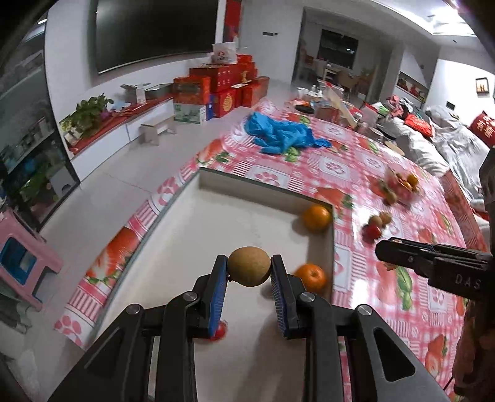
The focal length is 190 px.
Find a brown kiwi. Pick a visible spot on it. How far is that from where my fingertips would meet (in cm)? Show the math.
Where the fingertips would meet: at (248, 261), depth ≈ 13.1 cm
Brown kiwi: at (249, 266), depth ≈ 10.3 cm
Forward = object depth − fingertip depth = 10.3 − 13.1 = -2.8 cm
Right of the fingertips ≈ 0.1 cm
Down from the fingertips ≈ -0.4 cm
Total distance = √(forward² + right² + down²) = √((-2.8)² + 0.1² + (-0.4)²) = 2.8 cm
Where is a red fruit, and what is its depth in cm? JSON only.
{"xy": [373, 233], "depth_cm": 26.0}
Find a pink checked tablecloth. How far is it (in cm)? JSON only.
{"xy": [384, 295], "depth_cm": 20.2}
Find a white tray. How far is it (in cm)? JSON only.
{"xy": [217, 216], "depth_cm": 26.5}
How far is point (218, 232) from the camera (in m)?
0.25
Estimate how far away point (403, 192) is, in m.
0.32
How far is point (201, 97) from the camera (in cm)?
153.3
